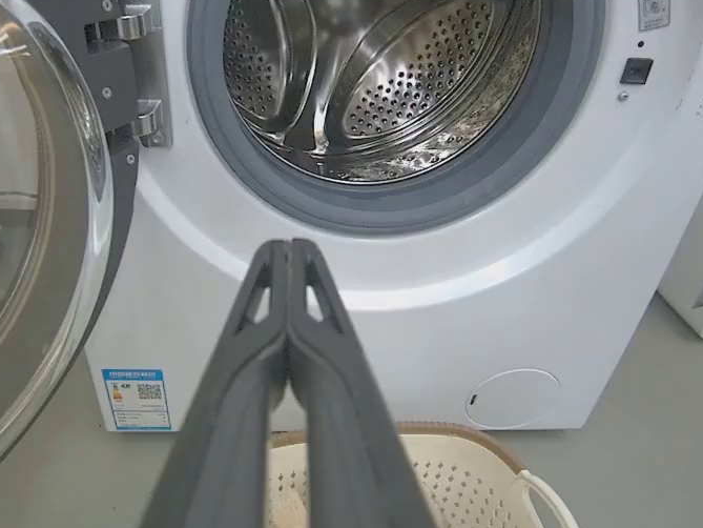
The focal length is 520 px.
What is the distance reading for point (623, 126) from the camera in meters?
0.47

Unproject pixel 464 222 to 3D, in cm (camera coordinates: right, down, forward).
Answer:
(10.8, -4.0, 51.1)

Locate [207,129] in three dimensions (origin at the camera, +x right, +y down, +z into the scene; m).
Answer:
(-0.125, -0.115, 0.427)

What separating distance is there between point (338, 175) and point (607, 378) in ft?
1.32

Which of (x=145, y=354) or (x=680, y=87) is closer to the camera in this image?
(x=680, y=87)

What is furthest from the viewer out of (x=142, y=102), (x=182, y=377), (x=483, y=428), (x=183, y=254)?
(x=483, y=428)

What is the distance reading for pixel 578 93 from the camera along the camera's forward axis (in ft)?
1.47

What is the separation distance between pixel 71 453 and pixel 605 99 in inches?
27.68

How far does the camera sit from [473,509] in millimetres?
537

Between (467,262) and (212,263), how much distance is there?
0.832 feet

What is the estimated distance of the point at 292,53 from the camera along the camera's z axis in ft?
2.42

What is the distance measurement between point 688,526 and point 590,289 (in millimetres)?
322

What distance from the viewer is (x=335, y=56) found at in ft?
2.46

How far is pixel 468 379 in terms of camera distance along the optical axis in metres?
0.62

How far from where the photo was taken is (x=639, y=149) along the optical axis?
47.4 cm

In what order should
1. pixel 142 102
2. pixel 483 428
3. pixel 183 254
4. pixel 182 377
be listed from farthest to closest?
pixel 483 428 → pixel 182 377 → pixel 183 254 → pixel 142 102

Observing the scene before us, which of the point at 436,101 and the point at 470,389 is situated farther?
the point at 436,101

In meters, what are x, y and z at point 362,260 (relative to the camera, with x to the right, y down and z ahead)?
(0.008, -0.003, 0.520)

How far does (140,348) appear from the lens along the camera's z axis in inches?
21.18

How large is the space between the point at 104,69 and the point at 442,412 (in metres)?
0.53

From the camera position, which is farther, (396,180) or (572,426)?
(572,426)

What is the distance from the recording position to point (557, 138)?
47.0 cm

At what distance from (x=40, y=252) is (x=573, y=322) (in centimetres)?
51.5
